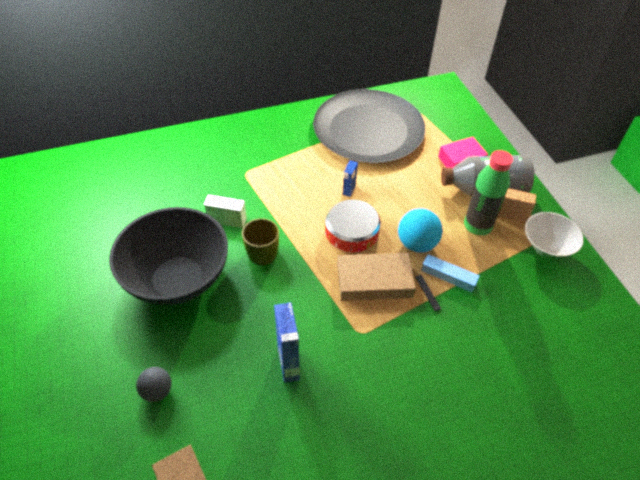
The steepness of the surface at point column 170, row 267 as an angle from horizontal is 0 degrees.
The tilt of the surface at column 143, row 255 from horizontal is 49 degrees.
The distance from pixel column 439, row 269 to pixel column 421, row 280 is 3 centimeters.
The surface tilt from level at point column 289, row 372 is 89 degrees.
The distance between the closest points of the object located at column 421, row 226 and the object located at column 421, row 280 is 3 centimeters.
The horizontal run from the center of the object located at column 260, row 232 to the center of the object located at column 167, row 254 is 13 centimeters.
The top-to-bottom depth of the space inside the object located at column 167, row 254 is 6 centimeters.
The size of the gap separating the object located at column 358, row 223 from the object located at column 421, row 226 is 3 centimeters.
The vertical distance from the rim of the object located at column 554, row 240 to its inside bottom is 3 centimeters.
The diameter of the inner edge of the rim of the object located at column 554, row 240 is 8 centimeters.
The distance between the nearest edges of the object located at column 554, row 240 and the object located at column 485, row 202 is 4 centimeters.
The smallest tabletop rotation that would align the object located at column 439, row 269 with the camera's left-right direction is 29 degrees.
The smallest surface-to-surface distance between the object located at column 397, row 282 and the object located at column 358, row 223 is 2 centimeters.
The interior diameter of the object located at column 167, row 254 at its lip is 15 centimeters.
